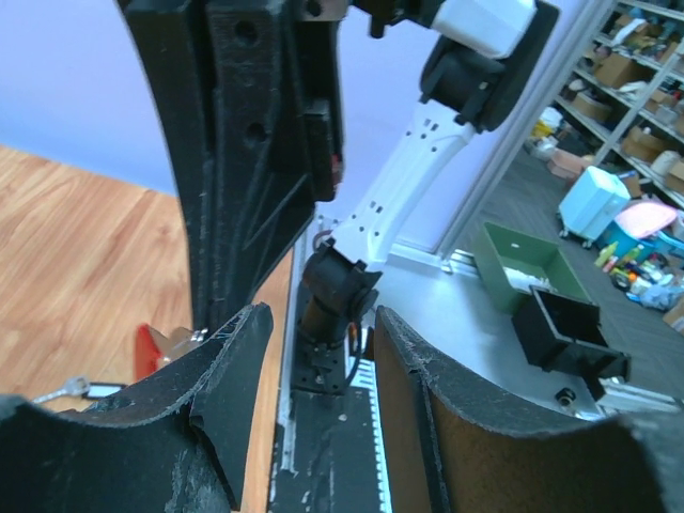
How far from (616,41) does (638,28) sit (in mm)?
234

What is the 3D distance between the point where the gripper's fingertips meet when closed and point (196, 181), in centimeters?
6.6

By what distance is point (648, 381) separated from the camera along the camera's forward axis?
241.3 centimetres

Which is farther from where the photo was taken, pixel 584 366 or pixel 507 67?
pixel 584 366

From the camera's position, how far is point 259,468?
18.20 inches

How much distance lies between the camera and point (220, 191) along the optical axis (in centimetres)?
16.5

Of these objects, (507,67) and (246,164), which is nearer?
(246,164)

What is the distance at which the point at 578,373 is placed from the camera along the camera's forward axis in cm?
76.8

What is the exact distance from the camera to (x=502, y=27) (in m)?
0.398

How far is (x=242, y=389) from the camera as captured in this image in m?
0.105

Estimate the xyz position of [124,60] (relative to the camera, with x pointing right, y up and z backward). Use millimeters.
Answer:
(-341, 307, -706)

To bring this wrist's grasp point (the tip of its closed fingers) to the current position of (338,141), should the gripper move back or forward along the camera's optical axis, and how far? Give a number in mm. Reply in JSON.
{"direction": "forward", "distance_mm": 55}

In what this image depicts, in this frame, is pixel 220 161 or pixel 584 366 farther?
pixel 584 366

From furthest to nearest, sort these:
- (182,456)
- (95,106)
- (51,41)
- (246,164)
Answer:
(95,106) > (51,41) > (246,164) > (182,456)

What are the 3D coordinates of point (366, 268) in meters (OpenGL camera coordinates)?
(0.027, -0.014, -0.530)

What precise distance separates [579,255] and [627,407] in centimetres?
290.6

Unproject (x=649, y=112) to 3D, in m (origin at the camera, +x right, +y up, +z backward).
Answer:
(2.794, 1.309, -4.315)

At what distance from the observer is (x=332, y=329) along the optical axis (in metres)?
0.600

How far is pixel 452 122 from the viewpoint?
0.484 meters

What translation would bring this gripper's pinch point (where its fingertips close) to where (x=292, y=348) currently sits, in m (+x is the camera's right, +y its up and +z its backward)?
(-0.057, -0.102, -0.452)

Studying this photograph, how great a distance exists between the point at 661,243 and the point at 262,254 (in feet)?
13.148

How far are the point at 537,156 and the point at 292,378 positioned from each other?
16.048ft

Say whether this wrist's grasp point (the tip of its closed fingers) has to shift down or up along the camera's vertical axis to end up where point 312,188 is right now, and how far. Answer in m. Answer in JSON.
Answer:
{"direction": "up", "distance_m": 0.049}

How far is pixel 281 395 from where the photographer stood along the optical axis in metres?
0.540

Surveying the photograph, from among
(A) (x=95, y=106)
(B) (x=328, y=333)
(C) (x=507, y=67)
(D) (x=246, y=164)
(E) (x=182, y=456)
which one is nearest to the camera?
(E) (x=182, y=456)

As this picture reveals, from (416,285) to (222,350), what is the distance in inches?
29.14

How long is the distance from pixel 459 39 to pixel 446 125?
0.374 ft
